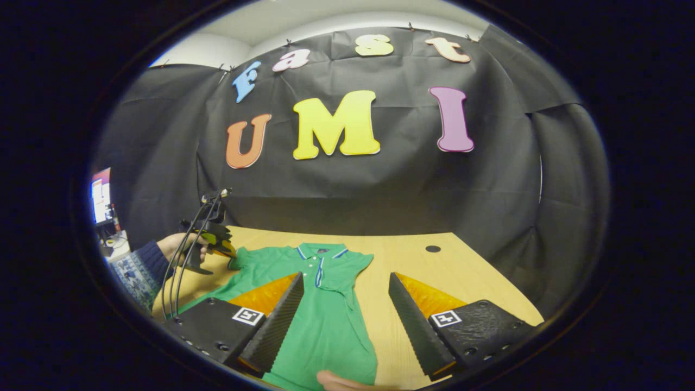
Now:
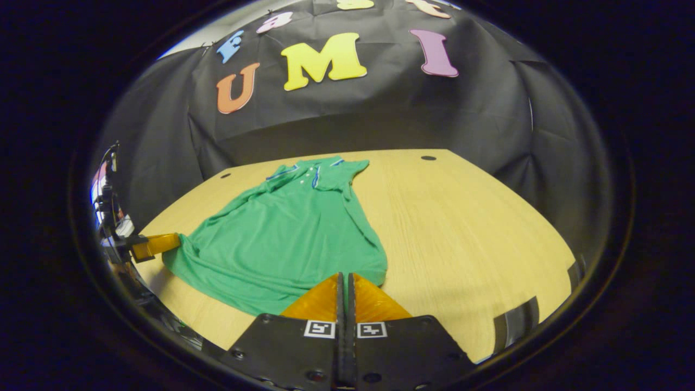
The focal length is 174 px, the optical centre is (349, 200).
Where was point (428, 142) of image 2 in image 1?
[434, 227]
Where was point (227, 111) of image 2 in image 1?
[235, 166]
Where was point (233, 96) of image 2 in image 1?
[242, 150]
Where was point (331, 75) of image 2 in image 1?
[342, 148]
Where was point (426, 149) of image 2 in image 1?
[431, 235]
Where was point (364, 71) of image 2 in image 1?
[376, 148]
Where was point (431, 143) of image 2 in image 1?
[437, 228]
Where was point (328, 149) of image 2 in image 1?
[333, 229]
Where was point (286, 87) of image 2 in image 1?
[296, 154]
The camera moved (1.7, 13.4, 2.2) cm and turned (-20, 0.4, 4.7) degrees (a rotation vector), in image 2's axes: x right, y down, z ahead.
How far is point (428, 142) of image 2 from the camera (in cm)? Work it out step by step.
In image 1: (434, 227)
Lens distortion: too large to triangulate
Estimated depth ≈ 61.8 cm
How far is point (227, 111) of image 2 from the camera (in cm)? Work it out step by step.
In image 1: (235, 166)
Lens distortion: too large to triangulate
Estimated depth ≈ 60.6 cm
